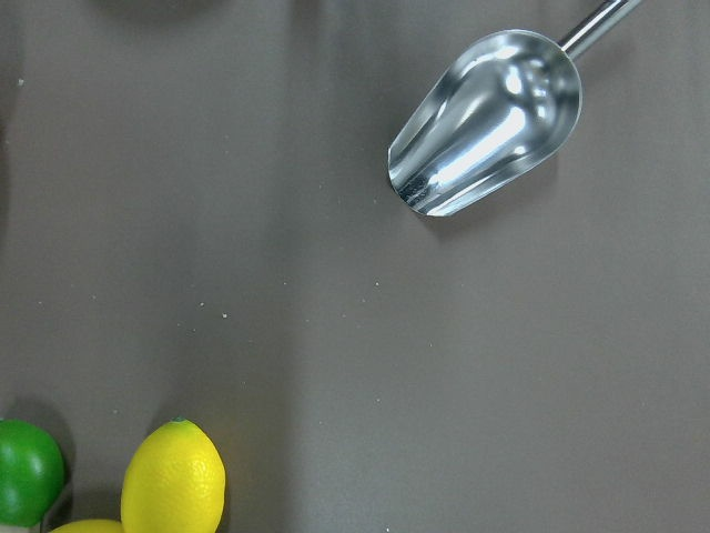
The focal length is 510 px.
[INFO] direct distance the spot at pixel (342, 314)–the metal scoop @ (488, 122): 18.0 centimeters
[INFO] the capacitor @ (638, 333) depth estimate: not in the image
[INFO] measured distance the spot at pixel (345, 454) to the spot at pixel (36, 337): 24.9 centimeters
